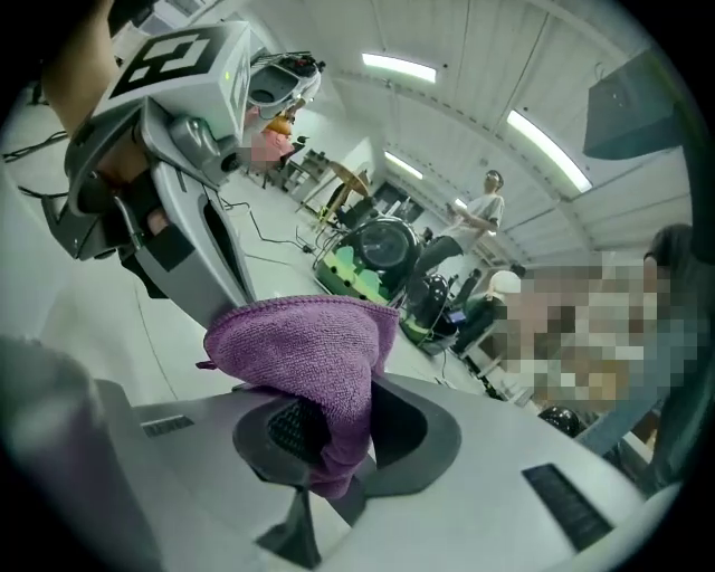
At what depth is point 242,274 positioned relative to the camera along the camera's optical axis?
0.11 m

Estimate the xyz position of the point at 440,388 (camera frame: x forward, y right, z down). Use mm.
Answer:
(72, 44, 51)

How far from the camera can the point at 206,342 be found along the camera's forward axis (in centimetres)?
8.1

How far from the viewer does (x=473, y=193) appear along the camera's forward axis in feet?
11.02

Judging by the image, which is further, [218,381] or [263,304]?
[218,381]

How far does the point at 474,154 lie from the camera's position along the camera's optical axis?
7.602ft

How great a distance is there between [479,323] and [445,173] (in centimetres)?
374.9

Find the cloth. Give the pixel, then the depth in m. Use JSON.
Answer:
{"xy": [308, 356], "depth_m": 0.074}

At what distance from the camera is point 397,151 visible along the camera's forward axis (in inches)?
154.25

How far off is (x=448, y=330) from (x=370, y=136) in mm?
4883

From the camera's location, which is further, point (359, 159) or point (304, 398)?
point (359, 159)

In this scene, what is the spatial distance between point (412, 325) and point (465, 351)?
5.613ft

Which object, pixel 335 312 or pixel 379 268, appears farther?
pixel 379 268

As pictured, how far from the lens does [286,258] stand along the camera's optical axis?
613 mm

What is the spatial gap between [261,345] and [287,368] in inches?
0.68

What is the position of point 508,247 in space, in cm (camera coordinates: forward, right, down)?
(350.2, 412.7, -103.3)

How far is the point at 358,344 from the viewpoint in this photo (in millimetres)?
86

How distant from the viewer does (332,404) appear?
0.06 metres
